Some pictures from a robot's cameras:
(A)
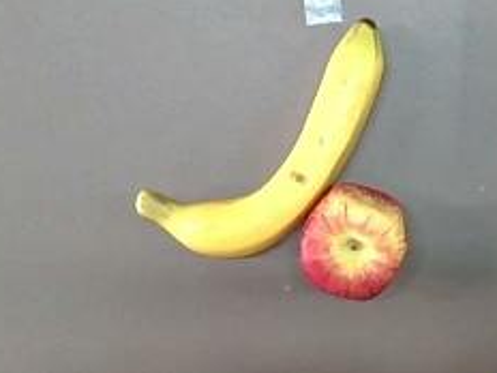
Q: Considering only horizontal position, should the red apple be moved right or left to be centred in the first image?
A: left
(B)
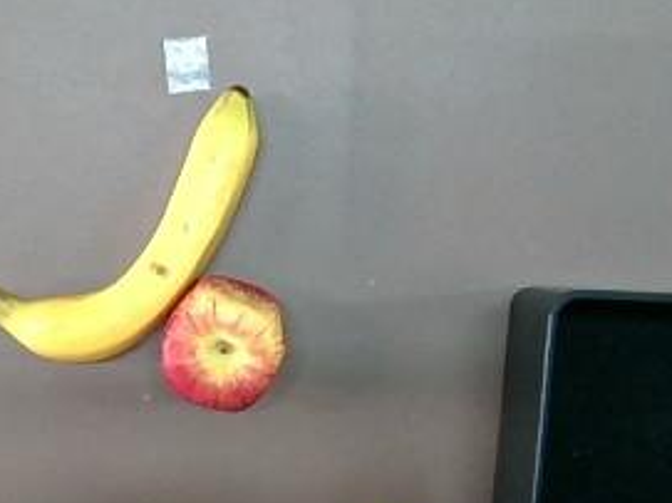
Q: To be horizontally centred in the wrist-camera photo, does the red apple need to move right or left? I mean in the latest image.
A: right
